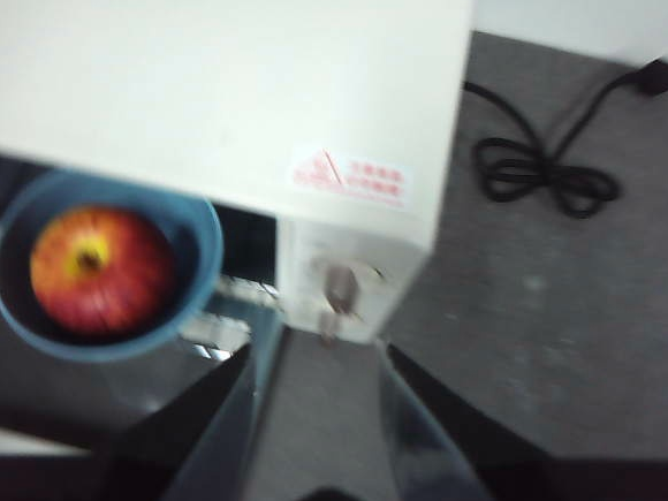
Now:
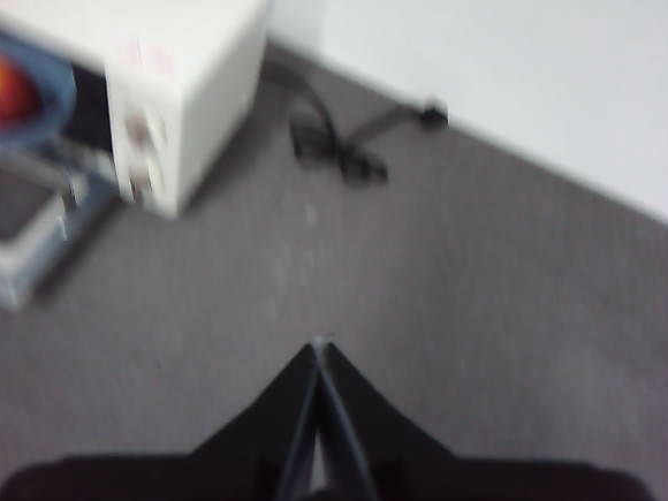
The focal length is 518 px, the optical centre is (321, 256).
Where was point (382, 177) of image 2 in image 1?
[615, 197]
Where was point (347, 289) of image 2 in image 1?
[619, 394]
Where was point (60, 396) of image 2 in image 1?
out of view
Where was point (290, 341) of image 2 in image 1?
hidden
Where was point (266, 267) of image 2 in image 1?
[498, 389]
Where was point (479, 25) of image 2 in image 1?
out of view
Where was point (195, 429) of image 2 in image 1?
out of view
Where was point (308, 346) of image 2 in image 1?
on the gripper
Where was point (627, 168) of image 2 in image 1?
out of view
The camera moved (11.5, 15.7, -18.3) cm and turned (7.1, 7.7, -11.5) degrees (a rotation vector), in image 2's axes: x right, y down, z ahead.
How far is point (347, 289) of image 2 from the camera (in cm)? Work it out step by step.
Match in image 1: (619, 394)
Lens distortion: small
Without the rotation = (619, 394) rotated by (-7.1, -7.7, 11.5) degrees = (506, 504)
Shift in y = 504 − 289 = 215 px
Pixels from centre = 504 − 256 = 248 px
Depth = (focal length × move down − pixels from centre × move ahead) / shift = (518 × 15.7 − 248 × (-18.3)) / 215 = (8132.6 − (-4538.4)) / 215 = 12671 / 215 = 58.9 cm
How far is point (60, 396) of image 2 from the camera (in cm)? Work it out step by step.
Match in image 1: out of view, so can't triangulate
Depth ≈ 45.8 cm
